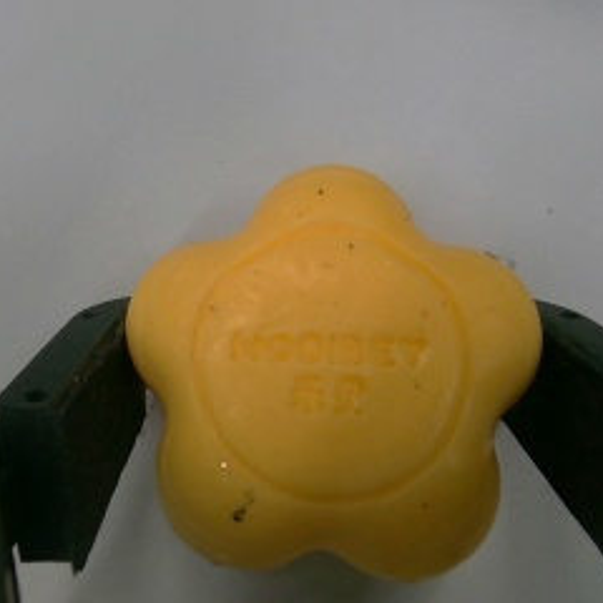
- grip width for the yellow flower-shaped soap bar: 0.053m.
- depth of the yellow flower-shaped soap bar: 0.066m.
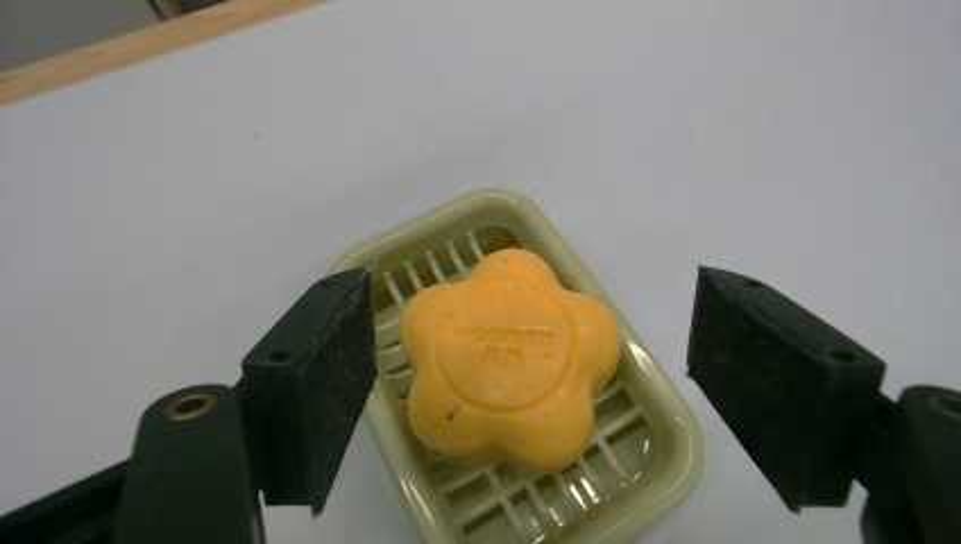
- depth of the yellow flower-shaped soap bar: 0.125m.
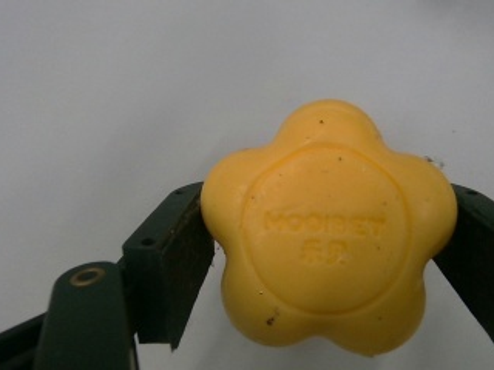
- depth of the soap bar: 0.067m.
